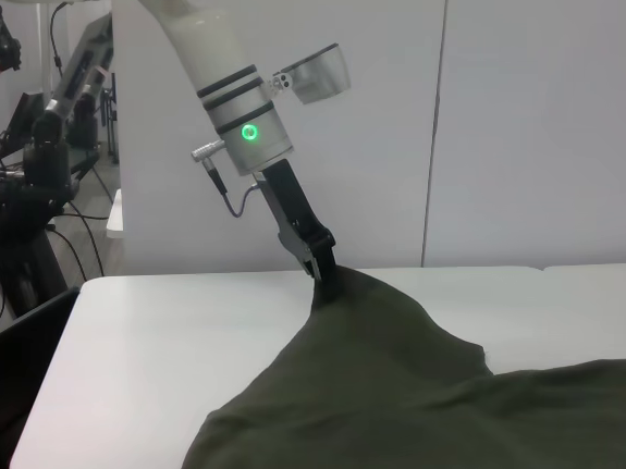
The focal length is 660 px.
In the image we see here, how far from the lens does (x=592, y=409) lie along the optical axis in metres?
0.536

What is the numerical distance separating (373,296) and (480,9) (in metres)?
0.398

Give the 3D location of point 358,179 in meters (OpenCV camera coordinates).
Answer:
(0.060, -0.073, 0.866)

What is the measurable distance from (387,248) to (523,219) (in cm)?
19.5

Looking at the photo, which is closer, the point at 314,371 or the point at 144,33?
the point at 314,371

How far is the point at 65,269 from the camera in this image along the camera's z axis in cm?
187.4

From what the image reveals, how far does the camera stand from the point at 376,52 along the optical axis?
0.819 meters

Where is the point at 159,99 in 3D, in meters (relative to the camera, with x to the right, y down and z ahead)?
(-0.185, -0.163, 0.805)

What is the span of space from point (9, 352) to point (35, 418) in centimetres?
19.2

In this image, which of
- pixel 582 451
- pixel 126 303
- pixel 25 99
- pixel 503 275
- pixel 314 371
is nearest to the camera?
pixel 582 451

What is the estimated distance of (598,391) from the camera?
1.854 feet

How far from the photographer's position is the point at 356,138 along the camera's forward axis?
0.849 metres

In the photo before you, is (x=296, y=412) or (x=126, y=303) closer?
(x=296, y=412)

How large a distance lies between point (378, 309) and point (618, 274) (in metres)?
0.416

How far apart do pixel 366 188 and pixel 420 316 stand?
260 millimetres

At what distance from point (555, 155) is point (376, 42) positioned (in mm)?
291

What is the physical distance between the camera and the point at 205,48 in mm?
601

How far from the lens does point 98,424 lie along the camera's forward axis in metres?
0.504

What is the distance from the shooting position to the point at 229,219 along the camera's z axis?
862mm

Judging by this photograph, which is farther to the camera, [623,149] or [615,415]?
[623,149]

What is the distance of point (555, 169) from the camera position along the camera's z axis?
2.947 ft

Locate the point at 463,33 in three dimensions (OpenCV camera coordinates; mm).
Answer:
(187, -251, 825)

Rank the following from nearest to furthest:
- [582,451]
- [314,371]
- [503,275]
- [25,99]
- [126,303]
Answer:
[582,451]
[314,371]
[126,303]
[503,275]
[25,99]
